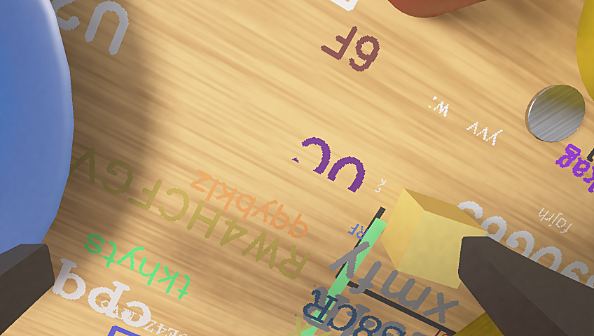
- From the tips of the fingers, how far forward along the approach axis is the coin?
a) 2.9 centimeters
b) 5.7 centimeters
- a) 2.9 centimeters
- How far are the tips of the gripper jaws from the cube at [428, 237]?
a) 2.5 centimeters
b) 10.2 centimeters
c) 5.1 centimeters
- c) 5.1 centimeters
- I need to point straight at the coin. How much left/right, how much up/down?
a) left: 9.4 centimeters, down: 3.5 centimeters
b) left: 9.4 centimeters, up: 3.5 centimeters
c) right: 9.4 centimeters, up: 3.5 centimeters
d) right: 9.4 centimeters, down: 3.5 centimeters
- c) right: 9.4 centimeters, up: 3.5 centimeters
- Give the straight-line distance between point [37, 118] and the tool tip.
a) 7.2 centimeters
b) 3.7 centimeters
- a) 7.2 centimeters
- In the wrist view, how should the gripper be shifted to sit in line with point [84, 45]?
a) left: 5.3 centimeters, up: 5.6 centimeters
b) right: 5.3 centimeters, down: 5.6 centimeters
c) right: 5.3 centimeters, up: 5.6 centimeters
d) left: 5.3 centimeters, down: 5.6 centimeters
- a) left: 5.3 centimeters, up: 5.6 centimeters
